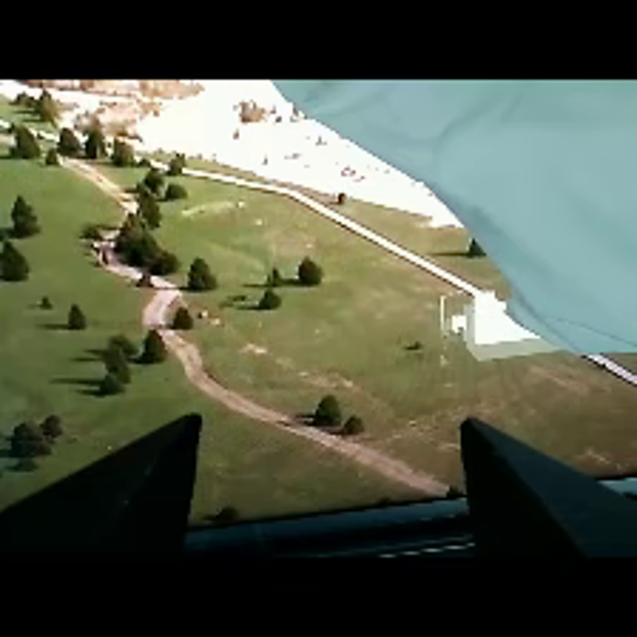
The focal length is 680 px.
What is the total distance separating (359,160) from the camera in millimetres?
329
